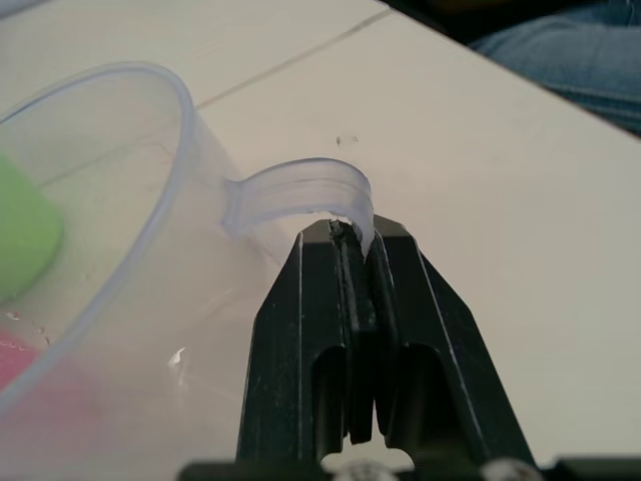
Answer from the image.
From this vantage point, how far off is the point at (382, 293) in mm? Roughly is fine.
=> roughly 65 millimetres
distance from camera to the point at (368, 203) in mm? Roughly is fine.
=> roughly 79 millimetres
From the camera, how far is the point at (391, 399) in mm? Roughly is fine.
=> roughly 64 millimetres
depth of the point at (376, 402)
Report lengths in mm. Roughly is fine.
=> roughly 67 millimetres
